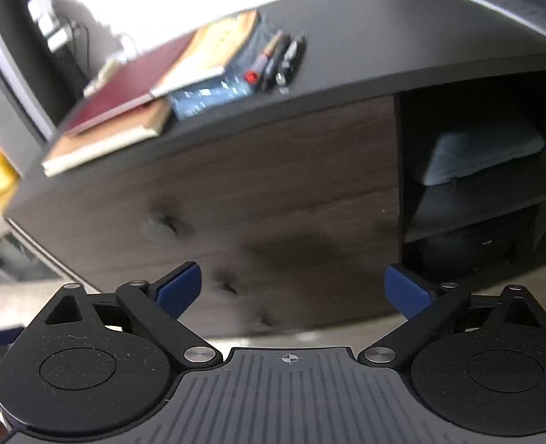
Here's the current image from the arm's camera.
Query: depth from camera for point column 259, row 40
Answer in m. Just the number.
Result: 0.288
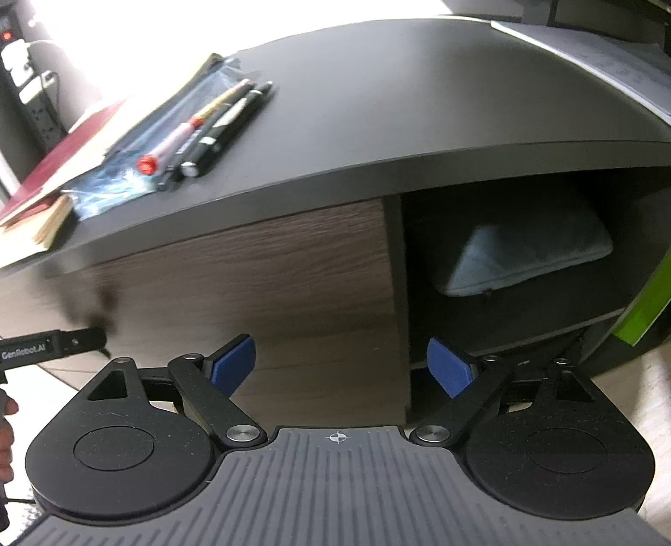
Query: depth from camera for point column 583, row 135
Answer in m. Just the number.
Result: 0.112
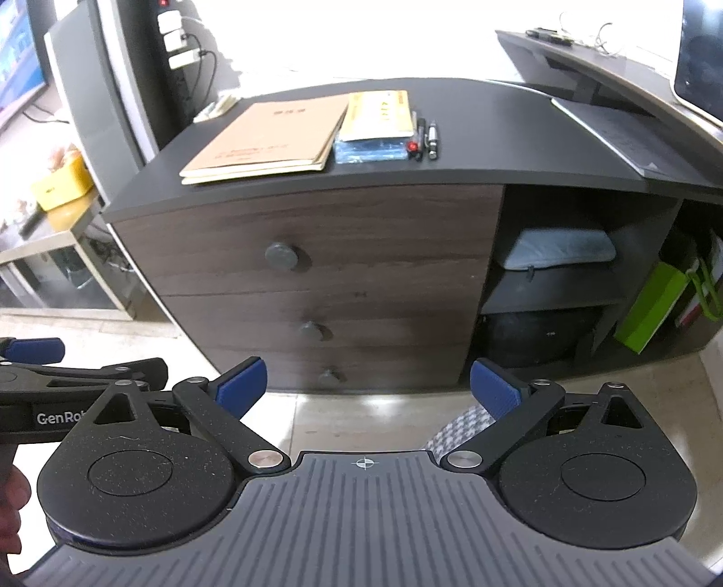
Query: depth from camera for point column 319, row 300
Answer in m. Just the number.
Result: 0.523
